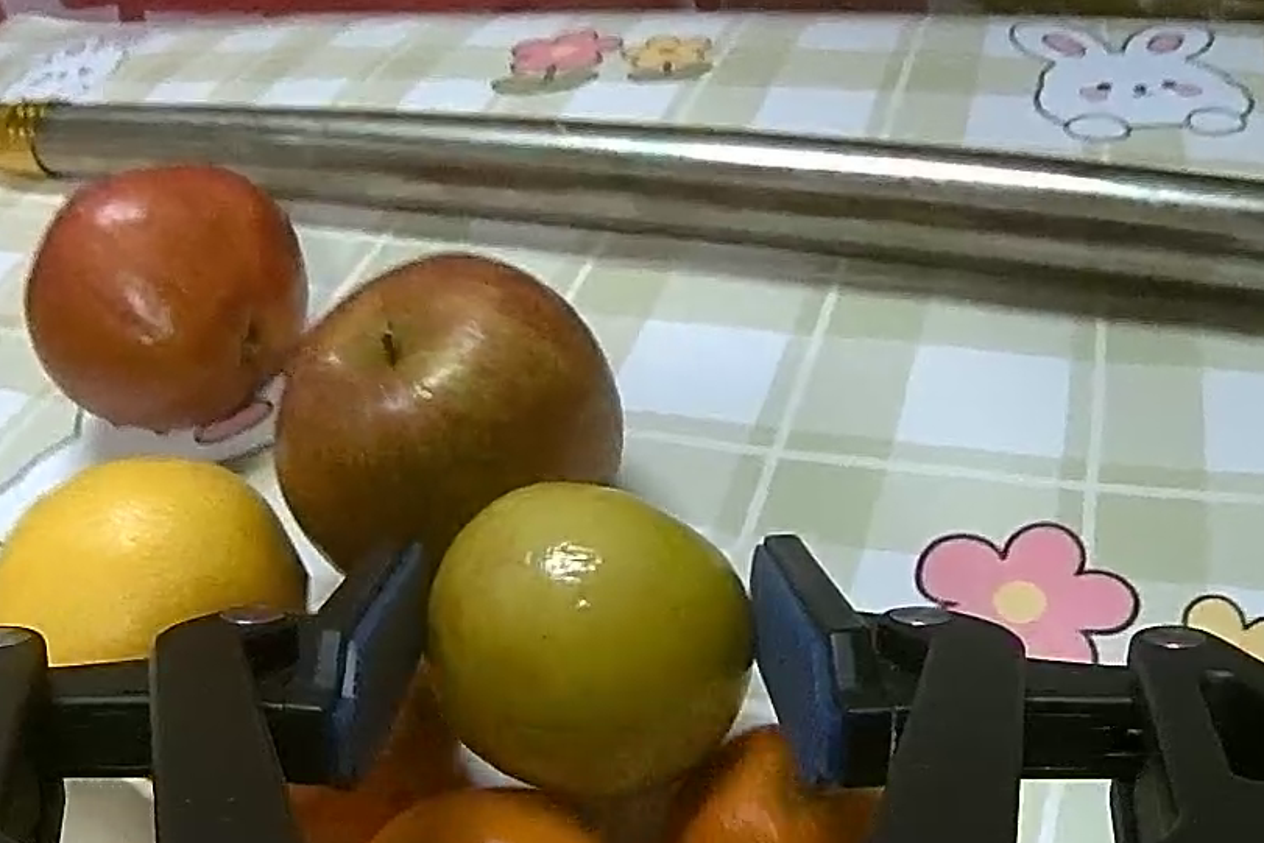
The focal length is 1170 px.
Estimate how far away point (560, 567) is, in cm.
12.7
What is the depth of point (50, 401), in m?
0.31
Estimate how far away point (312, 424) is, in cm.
20.9
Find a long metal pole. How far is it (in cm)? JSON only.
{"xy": [1157, 232], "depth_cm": 25.1}
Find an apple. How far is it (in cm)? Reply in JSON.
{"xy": [448, 387], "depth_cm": 20.5}
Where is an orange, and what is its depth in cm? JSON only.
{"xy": [750, 823], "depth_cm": 13.1}
